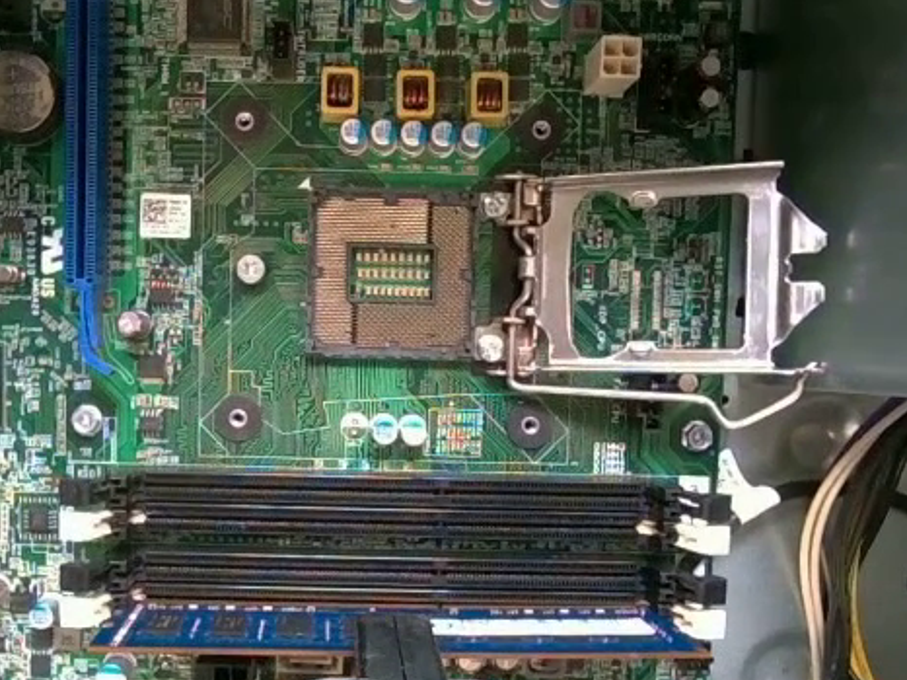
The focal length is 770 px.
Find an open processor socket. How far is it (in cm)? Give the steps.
Position in the image: (390, 271)
Endpoints: (390, 358), (394, 194)
Apparent size = sqrt((394 - 390)^2 + (358 - 194)^2) = 164 px
Real size ≈ 4.1 cm
Distance from the camera = focal length * real size / apparent size = 770 * 4.1 / 164 = 19.2 cm
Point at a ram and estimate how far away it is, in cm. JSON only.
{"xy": [240, 624], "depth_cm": 18.4}
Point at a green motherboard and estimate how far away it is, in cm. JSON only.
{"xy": [240, 373], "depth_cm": 19.8}
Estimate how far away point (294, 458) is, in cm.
19.9
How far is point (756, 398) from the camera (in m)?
0.208
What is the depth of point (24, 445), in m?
0.200
